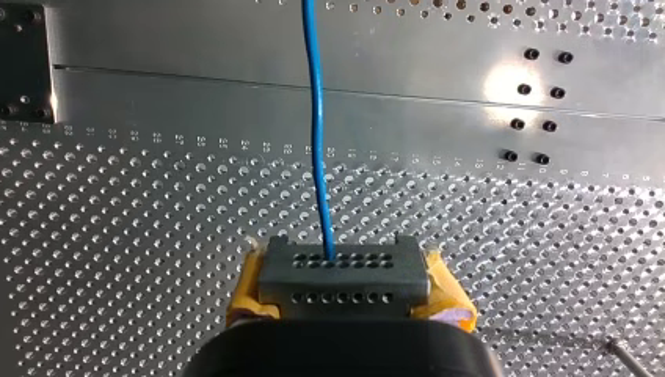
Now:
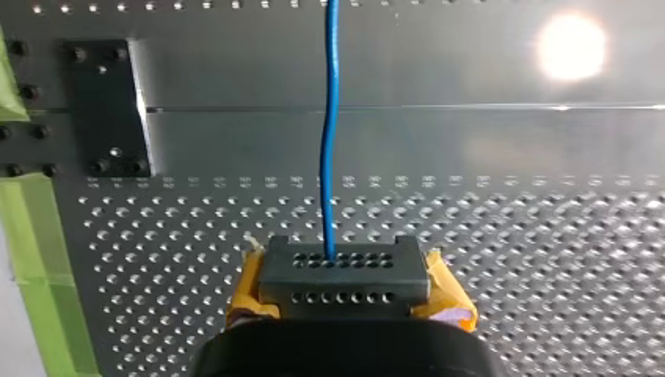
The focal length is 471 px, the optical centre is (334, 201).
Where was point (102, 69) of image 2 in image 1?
[19, 28]
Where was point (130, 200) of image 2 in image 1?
[34, 143]
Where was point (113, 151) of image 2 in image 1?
[22, 98]
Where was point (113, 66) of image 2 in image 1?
[28, 26]
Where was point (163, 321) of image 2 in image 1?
[56, 257]
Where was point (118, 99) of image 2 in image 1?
[31, 54]
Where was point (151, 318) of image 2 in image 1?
[45, 253]
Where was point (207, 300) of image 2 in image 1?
[97, 240]
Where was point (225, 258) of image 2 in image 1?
[115, 202]
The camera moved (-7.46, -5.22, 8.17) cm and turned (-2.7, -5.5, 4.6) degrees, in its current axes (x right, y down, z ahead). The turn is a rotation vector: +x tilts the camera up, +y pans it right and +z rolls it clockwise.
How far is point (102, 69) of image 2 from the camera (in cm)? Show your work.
Match in image 1: (19, 28)
Lens distortion: small
Without the rotation = (19, 28) rotated by (2.7, 5.5, -4.6) degrees = (63, 37)
Disparity in x = 63 - 102 = -39 px
Pixels from centre = 63 - 334 = -271 px
Depth = (focal length · move right - pixels from centre · move ahead) / disparity = (471 · (-7.46) - (-271) · 8.17) / (-39) = (-3513.66 - (-2214.07)) / (-39) = -1299.59 / (-39) = 33.3 cm
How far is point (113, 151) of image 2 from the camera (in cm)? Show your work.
Match in image 1: (22, 98)
Lens distortion: small
Without the rotation = (22, 98) rotated by (2.7, 5.5, -4.6) degrees = (73, 104)
Disparity in y = 104 - 151 = -47 px
Pixels from centre = 104 - 201 = -97 px
Depth = (focal length · move down - pixels from centre · move ahead) / disparity = (471 · (-5.22) - (-97) · 8.17) / (-47) = (-2458.62 - (-792.49)) / (-47) = -1666.13 / (-47) = 35.4 cm
